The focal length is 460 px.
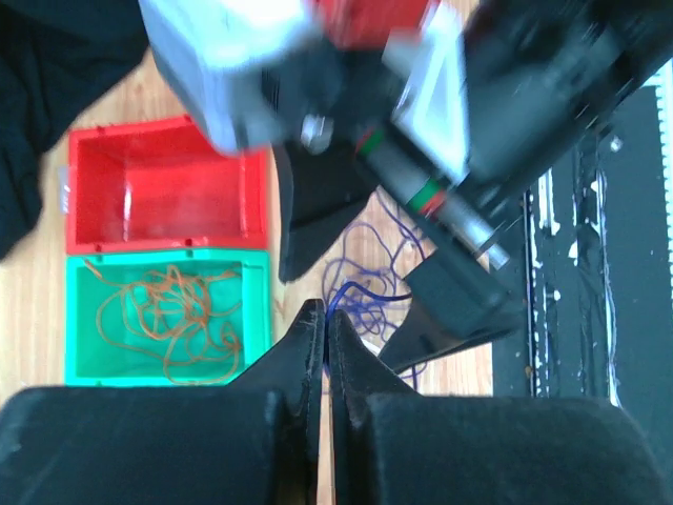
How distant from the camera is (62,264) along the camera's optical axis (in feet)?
1.630

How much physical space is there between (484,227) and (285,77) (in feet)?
0.216

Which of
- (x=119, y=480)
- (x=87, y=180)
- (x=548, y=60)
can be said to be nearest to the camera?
(x=119, y=480)

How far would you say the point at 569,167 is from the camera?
1.405 ft

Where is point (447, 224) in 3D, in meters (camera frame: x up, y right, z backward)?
(0.007, 0.030, -0.123)

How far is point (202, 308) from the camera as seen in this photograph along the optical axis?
46.3cm

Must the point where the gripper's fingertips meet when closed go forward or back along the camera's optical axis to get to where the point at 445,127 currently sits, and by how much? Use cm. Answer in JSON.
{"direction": "back", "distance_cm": 3.9}

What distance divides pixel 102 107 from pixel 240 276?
25.4cm

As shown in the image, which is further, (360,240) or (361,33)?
(360,240)

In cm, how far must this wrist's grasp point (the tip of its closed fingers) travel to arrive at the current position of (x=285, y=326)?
31.4

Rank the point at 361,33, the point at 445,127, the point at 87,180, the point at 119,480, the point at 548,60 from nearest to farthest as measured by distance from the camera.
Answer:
the point at 119,480
the point at 361,33
the point at 445,127
the point at 548,60
the point at 87,180

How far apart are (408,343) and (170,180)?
392mm

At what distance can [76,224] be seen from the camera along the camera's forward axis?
0.411 meters

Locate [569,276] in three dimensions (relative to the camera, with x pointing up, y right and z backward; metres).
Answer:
(-0.022, 0.215, -0.420)

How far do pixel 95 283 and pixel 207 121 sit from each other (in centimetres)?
40.0

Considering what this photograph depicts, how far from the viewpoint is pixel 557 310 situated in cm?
41.9

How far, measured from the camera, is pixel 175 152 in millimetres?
468

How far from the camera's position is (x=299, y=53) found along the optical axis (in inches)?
3.10

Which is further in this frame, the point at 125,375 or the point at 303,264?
the point at 125,375

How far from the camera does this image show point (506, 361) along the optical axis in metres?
0.427

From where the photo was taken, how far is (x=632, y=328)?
0.405 meters

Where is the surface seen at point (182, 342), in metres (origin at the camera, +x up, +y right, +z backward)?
(-0.093, -0.159, -0.464)

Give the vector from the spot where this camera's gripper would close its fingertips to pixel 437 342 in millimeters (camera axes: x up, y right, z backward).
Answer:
(-10, 37, -1)

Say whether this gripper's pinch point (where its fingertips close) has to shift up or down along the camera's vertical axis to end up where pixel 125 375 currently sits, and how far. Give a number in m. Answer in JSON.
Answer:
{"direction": "down", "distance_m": 0.091}

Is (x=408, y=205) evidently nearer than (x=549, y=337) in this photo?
Yes

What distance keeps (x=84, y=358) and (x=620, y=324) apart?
488 mm

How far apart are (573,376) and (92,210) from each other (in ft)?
1.568
